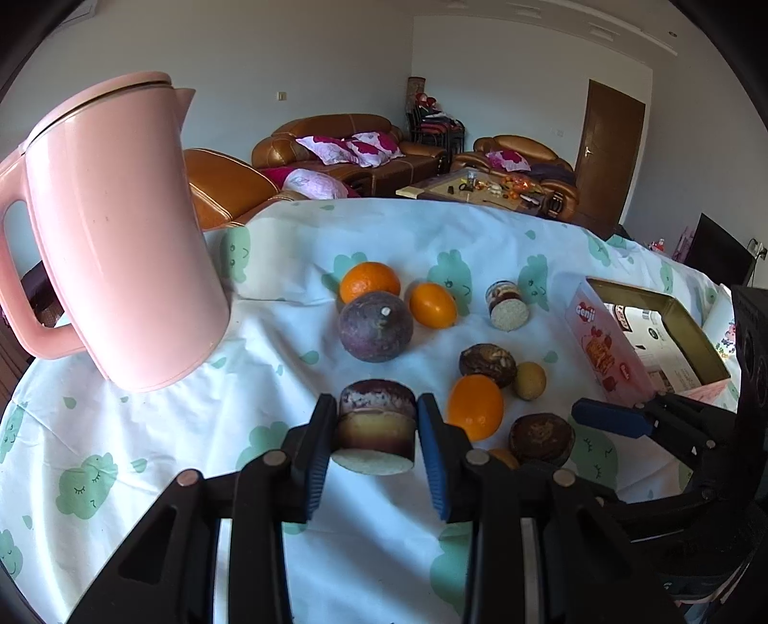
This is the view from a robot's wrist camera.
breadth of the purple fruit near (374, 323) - 49 millimeters.
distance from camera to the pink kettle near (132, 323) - 147 millimeters.
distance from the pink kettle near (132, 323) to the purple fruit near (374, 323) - 165 millimeters.
